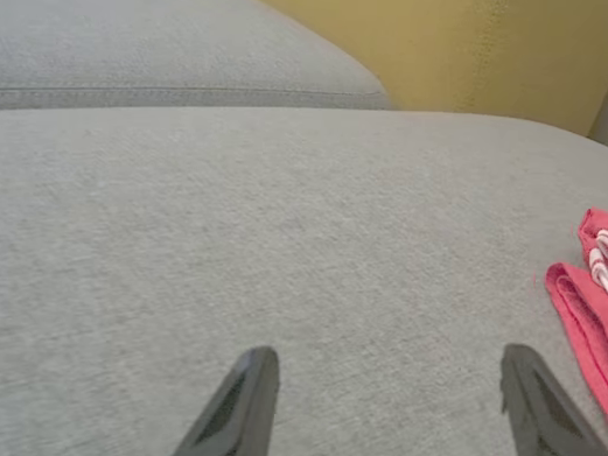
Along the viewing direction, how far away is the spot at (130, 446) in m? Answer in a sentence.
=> The estimated depth of the spot at (130, 446) from the camera is 0.132 m.
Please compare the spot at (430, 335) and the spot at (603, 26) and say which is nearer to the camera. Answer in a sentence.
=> In this photo, of the spot at (430, 335) and the spot at (603, 26), the one closer to the camera is the spot at (430, 335).
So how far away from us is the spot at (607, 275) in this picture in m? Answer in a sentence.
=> The range from the camera to the spot at (607, 275) is 0.223 m.
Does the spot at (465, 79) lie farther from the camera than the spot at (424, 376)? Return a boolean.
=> true
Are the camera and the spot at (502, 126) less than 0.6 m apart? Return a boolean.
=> true
